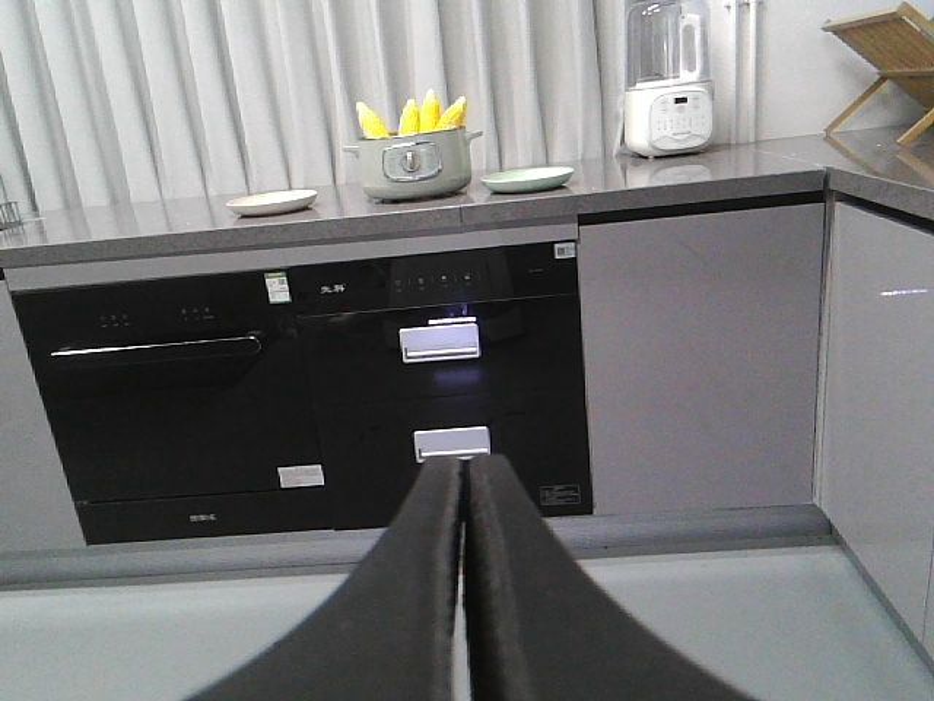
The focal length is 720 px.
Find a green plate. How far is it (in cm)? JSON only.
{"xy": [527, 178], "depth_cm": 153.9}
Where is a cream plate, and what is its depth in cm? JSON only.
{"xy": [273, 202], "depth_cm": 161.9}
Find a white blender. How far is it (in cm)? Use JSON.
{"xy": [666, 81], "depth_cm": 177.9}
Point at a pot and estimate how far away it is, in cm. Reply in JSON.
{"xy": [415, 164], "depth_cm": 146.5}
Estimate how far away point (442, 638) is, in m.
0.068
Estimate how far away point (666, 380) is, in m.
1.507
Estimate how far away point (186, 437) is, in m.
1.604
